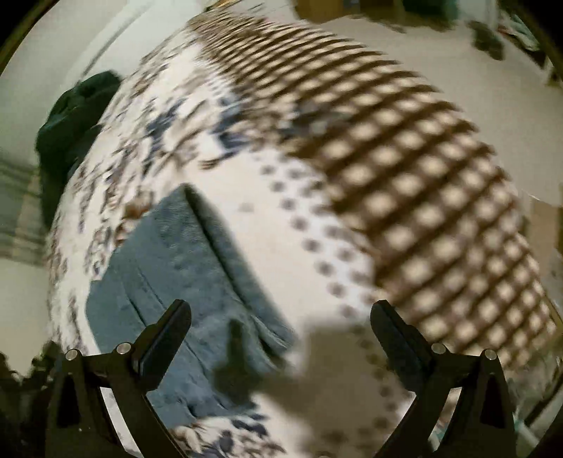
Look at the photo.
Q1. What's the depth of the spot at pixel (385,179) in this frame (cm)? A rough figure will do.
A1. Estimated at 15 centimeters.

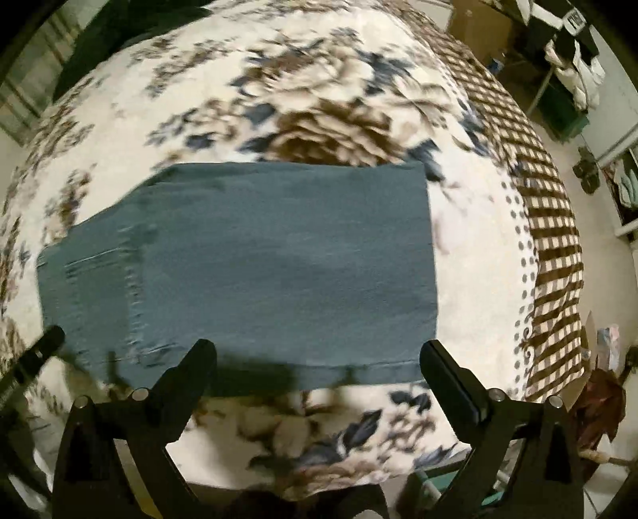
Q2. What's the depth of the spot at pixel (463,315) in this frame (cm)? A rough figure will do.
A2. Estimated at 22 centimeters.

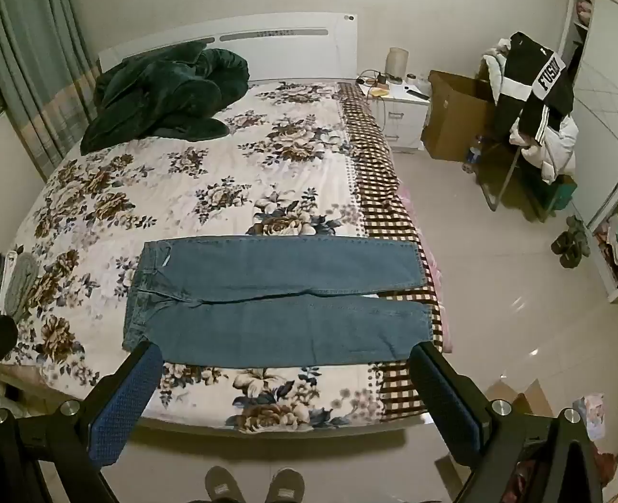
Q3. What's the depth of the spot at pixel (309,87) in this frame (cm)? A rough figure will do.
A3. Estimated at 160 centimeters.

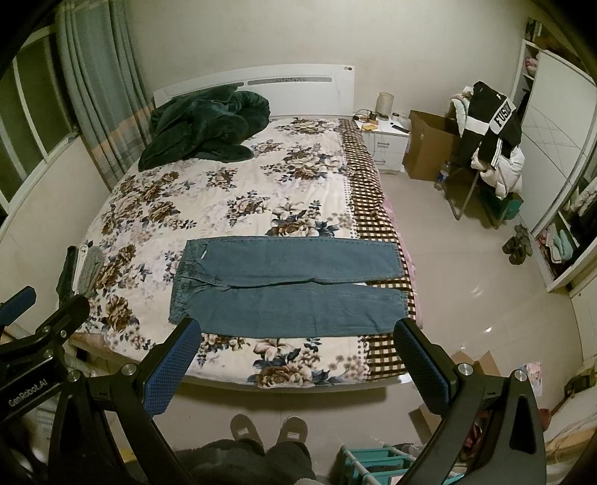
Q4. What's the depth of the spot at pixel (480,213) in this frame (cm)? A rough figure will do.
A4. Estimated at 164 centimeters.

